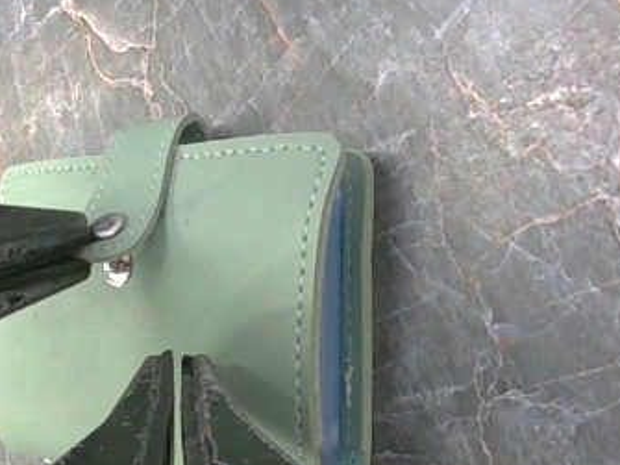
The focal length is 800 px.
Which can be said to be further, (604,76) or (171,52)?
(171,52)

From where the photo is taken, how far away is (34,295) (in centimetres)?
14.5

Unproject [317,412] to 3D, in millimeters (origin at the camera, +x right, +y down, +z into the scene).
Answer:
(1, 32, 142)

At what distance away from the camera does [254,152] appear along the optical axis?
155mm

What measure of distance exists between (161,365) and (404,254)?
50 millimetres

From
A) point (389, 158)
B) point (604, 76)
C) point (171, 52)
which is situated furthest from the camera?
point (171, 52)

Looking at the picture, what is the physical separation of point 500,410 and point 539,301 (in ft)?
0.066

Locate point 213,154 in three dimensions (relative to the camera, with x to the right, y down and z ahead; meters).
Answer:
(-0.020, -0.016, 0.161)

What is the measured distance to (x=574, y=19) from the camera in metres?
0.139

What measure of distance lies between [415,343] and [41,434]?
9.2 cm

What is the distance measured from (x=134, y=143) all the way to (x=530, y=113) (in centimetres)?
8.2

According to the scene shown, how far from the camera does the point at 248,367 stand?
0.147 meters

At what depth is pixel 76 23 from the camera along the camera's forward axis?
0.702 ft

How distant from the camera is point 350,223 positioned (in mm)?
153

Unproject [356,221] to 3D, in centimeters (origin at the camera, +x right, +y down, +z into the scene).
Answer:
(0.8, -0.2, 15.3)

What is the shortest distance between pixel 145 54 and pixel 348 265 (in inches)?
3.26

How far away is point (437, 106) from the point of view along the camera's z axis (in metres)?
0.152

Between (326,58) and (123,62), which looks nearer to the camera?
(326,58)

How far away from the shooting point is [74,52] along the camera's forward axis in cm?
21.3

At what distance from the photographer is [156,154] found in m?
0.169

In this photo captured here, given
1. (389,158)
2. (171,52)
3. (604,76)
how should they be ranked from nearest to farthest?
(604,76) → (389,158) → (171,52)

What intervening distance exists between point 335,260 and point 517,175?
3.4 centimetres

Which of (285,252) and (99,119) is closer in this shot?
(285,252)
